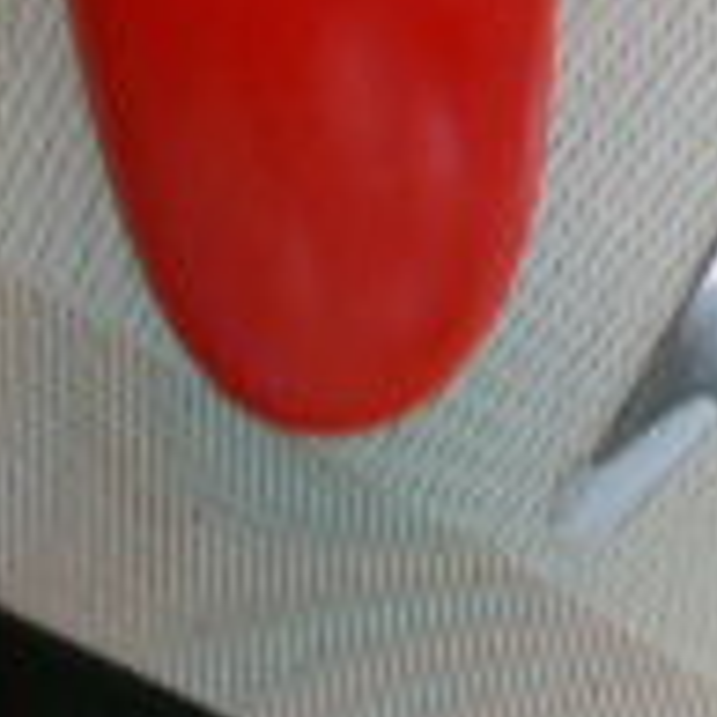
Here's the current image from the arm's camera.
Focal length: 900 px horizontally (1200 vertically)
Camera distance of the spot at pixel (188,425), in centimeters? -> 13.7 centimeters.
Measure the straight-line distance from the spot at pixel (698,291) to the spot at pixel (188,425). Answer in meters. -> 0.076 meters.
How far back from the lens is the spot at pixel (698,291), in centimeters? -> 13.1 centimeters.
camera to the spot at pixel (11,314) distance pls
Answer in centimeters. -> 12.9 centimeters.
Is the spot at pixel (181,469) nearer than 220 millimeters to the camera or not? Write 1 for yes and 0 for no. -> 1
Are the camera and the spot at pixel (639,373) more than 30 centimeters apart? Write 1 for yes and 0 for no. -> 0
